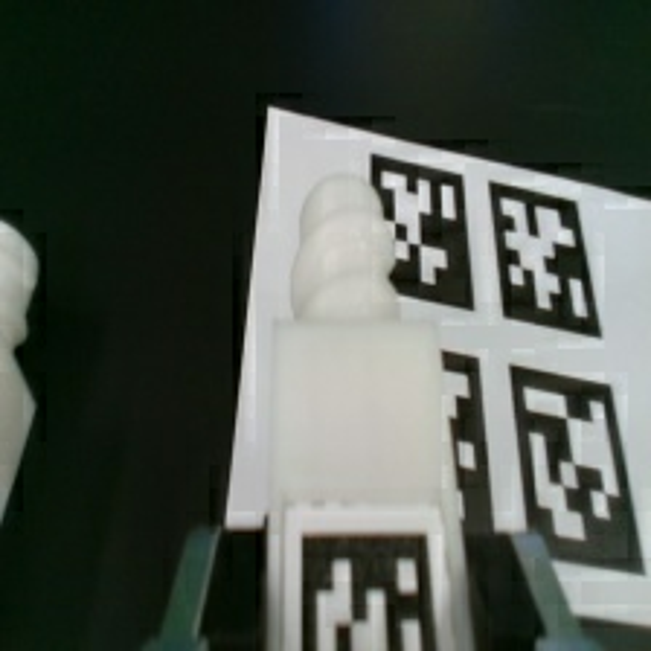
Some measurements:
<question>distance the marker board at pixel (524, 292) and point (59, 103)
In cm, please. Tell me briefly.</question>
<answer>About 22.1 centimetres apart.</answer>
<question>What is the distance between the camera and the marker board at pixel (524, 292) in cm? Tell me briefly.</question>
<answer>The marker board at pixel (524, 292) sits about 21.4 centimetres away.</answer>
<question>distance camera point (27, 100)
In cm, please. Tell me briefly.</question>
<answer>21.1 centimetres from the camera.</answer>
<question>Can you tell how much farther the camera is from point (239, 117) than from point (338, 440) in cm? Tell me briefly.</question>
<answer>It's 15.0 centimetres deeper.</answer>
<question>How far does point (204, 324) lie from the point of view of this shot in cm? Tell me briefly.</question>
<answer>It's about 18.6 centimetres away.</answer>
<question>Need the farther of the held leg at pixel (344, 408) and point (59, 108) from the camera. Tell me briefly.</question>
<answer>point (59, 108)</answer>
